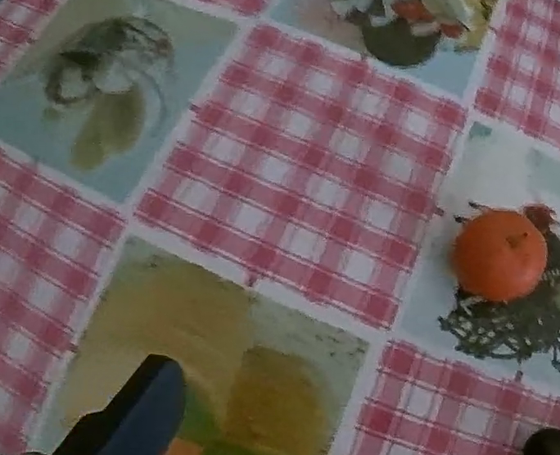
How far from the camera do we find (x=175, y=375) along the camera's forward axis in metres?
0.108

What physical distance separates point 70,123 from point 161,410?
180mm

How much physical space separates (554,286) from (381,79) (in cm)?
13.5

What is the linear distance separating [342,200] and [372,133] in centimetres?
3.9

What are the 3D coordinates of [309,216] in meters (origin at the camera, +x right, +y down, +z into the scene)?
(0.013, -0.005, 0.221)

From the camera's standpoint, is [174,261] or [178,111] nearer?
[174,261]

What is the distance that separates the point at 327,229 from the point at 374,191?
29 mm

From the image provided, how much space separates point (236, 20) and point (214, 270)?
13.7cm

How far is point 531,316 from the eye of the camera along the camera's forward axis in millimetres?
206

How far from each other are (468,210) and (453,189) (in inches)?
0.48

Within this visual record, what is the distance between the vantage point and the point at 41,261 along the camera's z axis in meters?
0.212

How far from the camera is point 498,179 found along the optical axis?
229mm

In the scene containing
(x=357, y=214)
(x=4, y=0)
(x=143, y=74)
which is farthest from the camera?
(x=4, y=0)

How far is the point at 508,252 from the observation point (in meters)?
0.184

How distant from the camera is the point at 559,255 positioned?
216 mm

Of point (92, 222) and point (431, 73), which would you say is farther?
point (431, 73)

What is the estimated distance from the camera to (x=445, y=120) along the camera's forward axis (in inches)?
9.44

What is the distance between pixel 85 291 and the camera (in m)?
0.208

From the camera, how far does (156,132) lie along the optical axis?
235 millimetres

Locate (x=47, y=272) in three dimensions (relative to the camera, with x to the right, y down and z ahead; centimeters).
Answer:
(-10.6, 2.0, 21.0)

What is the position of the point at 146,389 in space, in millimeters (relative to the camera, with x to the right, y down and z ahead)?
(-28, 33, 97)

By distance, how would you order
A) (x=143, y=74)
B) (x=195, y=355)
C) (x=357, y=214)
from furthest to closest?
(x=143, y=74) → (x=357, y=214) → (x=195, y=355)

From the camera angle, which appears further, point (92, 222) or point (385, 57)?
point (385, 57)
